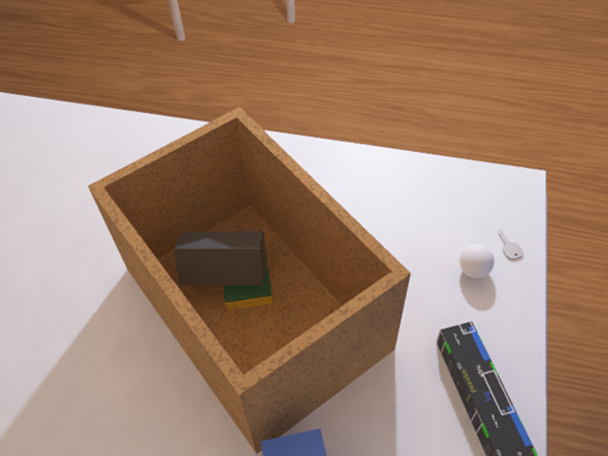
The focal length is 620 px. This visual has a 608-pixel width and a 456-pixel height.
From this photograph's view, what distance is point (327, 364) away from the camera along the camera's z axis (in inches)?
24.56

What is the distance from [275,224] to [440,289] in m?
0.230

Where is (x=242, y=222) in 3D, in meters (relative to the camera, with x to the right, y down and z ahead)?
(-0.084, -0.007, 0.854)

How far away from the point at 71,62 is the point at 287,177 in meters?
1.603

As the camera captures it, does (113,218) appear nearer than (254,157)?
Yes

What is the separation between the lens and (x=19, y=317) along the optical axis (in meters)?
0.779

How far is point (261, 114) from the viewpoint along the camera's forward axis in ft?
6.130

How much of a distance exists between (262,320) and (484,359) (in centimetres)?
26.3

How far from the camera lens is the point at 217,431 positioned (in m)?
0.687

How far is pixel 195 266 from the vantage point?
736 millimetres

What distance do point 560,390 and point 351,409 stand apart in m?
0.823

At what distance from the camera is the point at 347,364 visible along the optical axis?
66.4cm

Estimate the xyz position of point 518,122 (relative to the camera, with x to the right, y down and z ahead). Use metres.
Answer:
(0.627, -0.310, 1.820)

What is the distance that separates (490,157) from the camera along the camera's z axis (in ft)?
5.714

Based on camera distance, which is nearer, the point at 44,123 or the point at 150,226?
the point at 150,226

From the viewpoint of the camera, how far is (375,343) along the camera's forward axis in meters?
0.678

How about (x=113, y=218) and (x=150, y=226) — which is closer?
(x=113, y=218)

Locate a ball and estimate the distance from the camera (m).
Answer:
(477, 260), 0.764 m

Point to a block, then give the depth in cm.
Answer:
(220, 258), 72.9 cm
